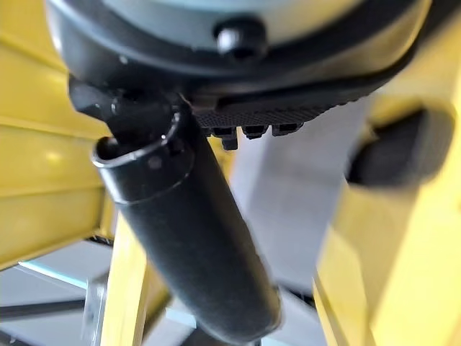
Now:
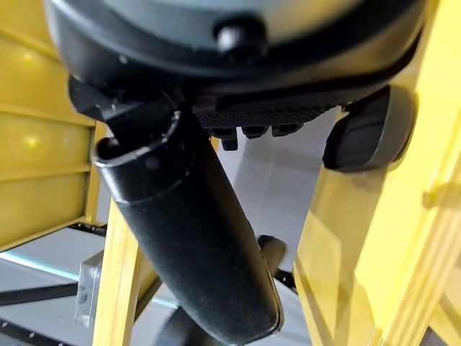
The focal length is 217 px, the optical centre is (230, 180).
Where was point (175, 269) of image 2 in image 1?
on the gripper
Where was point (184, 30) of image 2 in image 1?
on the gripper
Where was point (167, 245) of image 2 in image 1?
on the gripper
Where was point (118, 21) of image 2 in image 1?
on the gripper
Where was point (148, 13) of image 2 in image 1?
on the gripper
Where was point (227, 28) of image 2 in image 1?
on the gripper
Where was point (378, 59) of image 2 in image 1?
on the gripper
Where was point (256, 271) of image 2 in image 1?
on the gripper
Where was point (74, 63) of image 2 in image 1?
on the gripper
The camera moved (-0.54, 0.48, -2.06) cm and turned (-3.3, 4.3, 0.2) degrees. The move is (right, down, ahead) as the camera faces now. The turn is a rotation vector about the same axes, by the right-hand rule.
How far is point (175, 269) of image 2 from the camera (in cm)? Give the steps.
In image 1: it moves with the camera, so can't triangulate
Depth by eye ≈ 6.9 cm
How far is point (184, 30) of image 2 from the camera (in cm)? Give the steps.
In image 1: it moves with the camera, so can't triangulate
Depth by eye ≈ 4.4 cm
